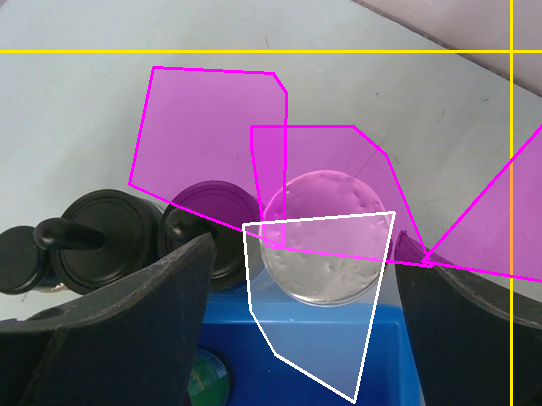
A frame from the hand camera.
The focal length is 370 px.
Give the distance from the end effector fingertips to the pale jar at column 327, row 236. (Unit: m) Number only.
0.011
